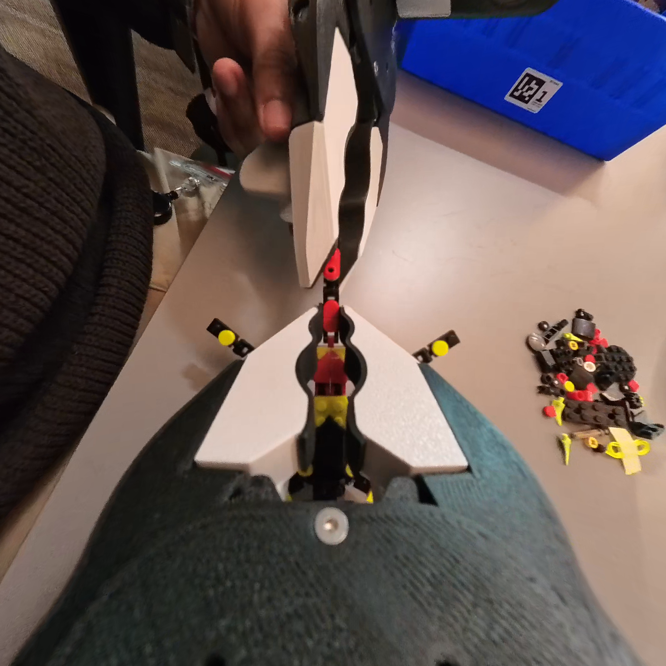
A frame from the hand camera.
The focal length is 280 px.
Estimate, in the real 3D scene, the distance from the spot at <28, 103> to the spot at <325, 114>. Approximately 125 millimeters.
The spot at <325, 114> vs the spot at <293, 488>: is the first one farther from the camera? Reply YES or NO. NO
what's the gap in depth from the spot at <28, 103> to the spot at <512, 256> Approximately 136 millimeters.
distance camera the spot at <40, 558> The camera is 130 millimeters from the spot at <40, 558>.
Which one is deeper in the image, the spot at <140, 487> or the spot at <328, 427>? the spot at <328, 427>
Judging from the image, how far is the spot at <293, 488> from the spot at <40, 558>? Just about 119 millimeters.
